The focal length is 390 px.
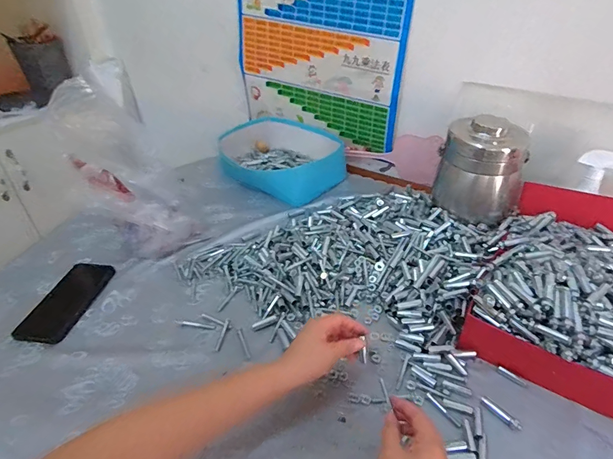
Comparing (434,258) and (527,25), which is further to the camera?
(527,25)

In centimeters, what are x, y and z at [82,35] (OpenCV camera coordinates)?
(-71.3, -62.4, 132.9)

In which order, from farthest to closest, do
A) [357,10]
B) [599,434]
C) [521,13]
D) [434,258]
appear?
[357,10]
[521,13]
[434,258]
[599,434]

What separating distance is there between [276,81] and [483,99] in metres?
0.535

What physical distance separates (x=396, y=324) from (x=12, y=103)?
1.341m

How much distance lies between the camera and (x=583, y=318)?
478 mm

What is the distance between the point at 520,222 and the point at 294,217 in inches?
17.99

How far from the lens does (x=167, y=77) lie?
1.295 meters

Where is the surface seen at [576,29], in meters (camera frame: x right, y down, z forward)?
(0.534, -0.398, 0.737)

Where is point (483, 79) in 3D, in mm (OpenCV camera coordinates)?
(396, -333, 844)

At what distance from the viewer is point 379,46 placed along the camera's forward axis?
34.60 inches

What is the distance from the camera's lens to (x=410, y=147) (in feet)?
3.235

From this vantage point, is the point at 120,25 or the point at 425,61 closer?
the point at 425,61

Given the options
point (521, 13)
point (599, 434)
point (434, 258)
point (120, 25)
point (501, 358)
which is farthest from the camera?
point (120, 25)

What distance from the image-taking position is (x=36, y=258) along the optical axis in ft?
2.640

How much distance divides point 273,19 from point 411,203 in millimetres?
579

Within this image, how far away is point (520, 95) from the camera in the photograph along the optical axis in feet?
2.728

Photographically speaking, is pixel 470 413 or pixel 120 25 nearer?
pixel 470 413

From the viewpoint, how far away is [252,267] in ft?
2.381

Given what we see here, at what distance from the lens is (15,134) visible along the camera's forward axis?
1266 mm

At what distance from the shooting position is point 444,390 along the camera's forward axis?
527mm

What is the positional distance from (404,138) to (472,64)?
22.7 cm

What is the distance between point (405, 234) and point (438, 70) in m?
0.415
